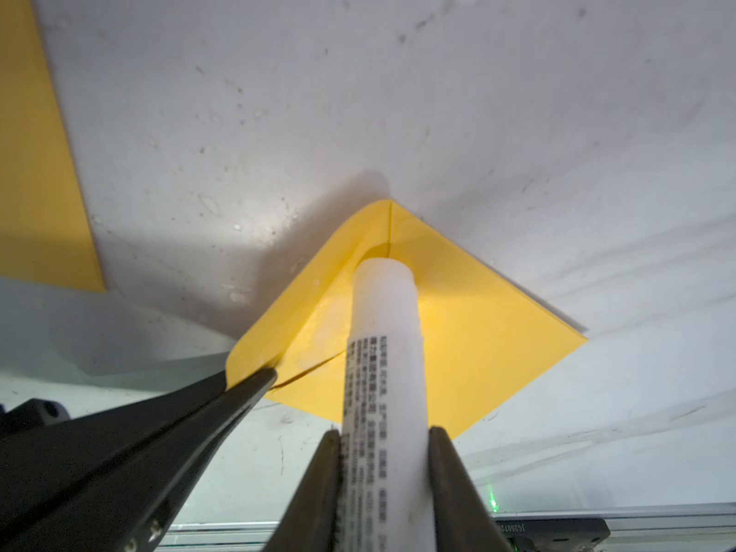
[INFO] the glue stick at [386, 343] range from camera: 9 centimetres
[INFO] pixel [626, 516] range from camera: 28 centimetres
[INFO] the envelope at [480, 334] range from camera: 14 centimetres
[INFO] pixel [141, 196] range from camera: 10 centimetres
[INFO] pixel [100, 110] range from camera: 8 centimetres
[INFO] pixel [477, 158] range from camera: 9 centimetres
